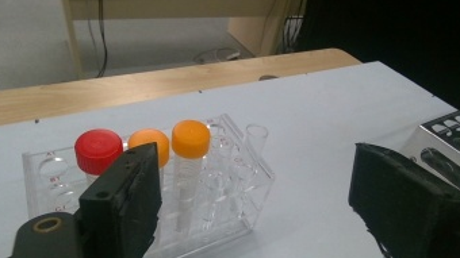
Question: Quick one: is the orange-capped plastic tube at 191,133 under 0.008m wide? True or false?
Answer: False

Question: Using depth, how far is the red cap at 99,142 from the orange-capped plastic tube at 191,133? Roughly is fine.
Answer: 0.05m

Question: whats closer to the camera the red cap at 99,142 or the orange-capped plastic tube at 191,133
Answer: The red cap

